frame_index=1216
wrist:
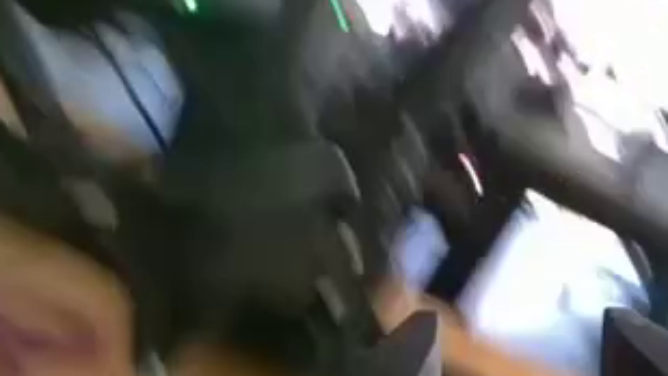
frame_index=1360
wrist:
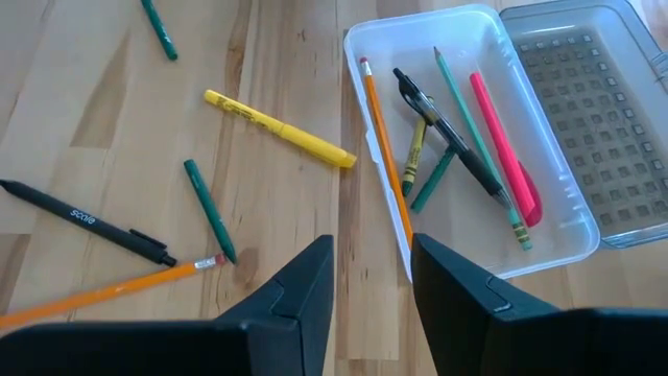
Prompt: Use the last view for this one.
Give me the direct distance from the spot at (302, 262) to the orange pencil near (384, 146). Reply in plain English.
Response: I get 20.3 centimetres.

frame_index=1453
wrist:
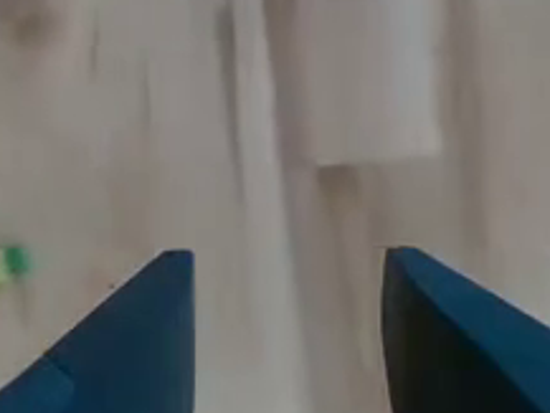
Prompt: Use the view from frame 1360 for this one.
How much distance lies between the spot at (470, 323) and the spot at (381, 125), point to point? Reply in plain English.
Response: Straight line: 22.8 centimetres.

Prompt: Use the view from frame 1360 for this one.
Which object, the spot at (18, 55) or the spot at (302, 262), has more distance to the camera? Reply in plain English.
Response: I think the spot at (18, 55).

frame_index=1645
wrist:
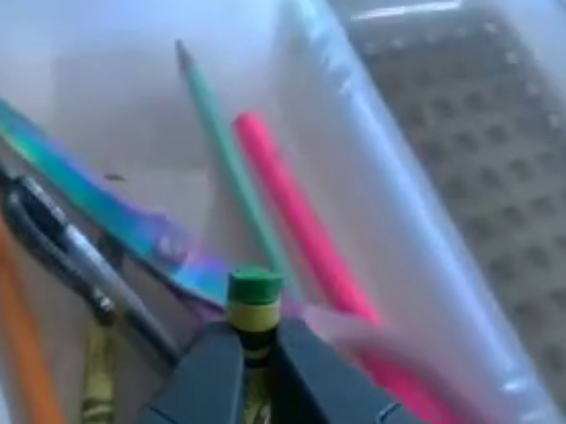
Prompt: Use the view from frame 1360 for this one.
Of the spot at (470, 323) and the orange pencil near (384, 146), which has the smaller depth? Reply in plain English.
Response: the spot at (470, 323)

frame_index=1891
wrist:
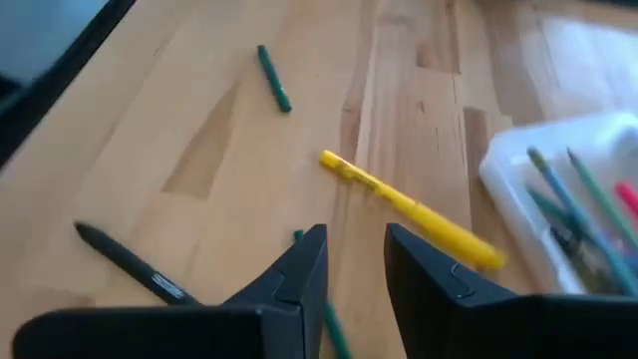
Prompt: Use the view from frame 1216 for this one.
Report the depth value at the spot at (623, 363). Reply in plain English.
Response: It's roughly 8.4 centimetres from the lens.

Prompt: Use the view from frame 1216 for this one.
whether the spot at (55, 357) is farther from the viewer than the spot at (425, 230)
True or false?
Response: False

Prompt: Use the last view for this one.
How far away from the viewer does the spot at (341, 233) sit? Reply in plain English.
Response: Somewhere near 21.1 centimetres.

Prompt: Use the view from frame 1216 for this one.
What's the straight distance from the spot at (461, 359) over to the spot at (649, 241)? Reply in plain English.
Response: That's roughly 30.5 centimetres.

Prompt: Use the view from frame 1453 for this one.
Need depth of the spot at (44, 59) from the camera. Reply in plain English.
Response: About 21.1 centimetres from the camera.

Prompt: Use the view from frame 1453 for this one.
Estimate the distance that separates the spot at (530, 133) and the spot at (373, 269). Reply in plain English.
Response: I'd say 5.7 centimetres.

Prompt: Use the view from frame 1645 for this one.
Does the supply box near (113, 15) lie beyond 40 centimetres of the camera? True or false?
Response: False

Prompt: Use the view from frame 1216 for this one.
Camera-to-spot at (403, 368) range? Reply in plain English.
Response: Its depth is about 8.1 centimetres.

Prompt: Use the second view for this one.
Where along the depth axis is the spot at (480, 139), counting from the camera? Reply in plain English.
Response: About 27.6 centimetres.

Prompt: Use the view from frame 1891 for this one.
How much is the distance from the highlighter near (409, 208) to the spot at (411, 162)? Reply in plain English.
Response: My estimate is 4.6 centimetres.

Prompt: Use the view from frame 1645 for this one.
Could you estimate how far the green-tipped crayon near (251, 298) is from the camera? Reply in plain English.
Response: About 10.1 centimetres.

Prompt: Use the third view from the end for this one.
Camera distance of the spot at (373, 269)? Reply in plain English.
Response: It's roughly 22.4 centimetres from the lens.

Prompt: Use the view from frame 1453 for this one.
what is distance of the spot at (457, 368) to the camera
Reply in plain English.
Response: The camera is 8.0 centimetres from the spot at (457, 368).

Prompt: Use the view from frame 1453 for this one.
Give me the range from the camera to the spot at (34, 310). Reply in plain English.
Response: It's 21.3 centimetres away.

